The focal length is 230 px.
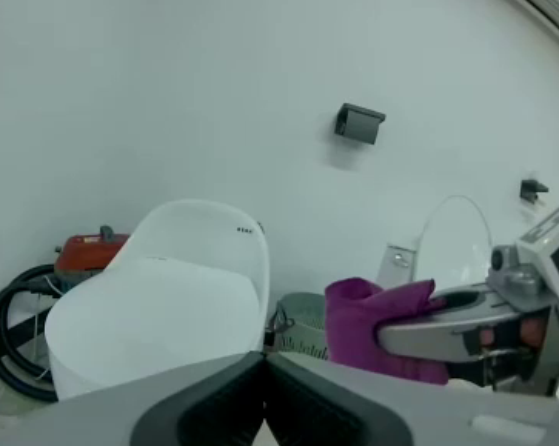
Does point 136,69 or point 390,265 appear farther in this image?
point 136,69

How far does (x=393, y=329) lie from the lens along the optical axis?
0.511 feet

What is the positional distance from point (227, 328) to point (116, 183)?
3.237 ft

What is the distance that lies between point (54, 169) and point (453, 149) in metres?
1.692

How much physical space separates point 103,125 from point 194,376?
1198 mm

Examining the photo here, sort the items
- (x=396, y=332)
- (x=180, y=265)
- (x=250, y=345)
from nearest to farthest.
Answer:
(x=396, y=332) < (x=250, y=345) < (x=180, y=265)

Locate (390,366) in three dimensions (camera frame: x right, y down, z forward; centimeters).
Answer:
(9.2, 11.5, 16.0)

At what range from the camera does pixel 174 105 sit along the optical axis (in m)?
0.947

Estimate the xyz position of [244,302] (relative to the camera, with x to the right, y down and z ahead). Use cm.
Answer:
(-7.5, 17.1, 47.7)

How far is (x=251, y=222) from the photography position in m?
0.675

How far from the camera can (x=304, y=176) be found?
0.974m

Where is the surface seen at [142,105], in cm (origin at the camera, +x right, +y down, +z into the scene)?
(-63.7, -57.2, 94.3)

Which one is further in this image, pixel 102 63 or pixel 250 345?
pixel 102 63

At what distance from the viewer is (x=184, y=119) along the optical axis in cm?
95.3

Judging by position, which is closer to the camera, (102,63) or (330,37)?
(102,63)

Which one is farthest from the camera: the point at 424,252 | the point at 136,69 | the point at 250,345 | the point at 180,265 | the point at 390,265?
the point at 136,69

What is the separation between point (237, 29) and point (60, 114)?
0.845m

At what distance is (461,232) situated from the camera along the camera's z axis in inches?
26.99

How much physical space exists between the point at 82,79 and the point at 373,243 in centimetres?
139.2

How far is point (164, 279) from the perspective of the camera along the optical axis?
0.477 meters

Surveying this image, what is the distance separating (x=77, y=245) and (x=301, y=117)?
3.253ft

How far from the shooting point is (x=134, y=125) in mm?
950

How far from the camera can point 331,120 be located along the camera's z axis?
3.136ft
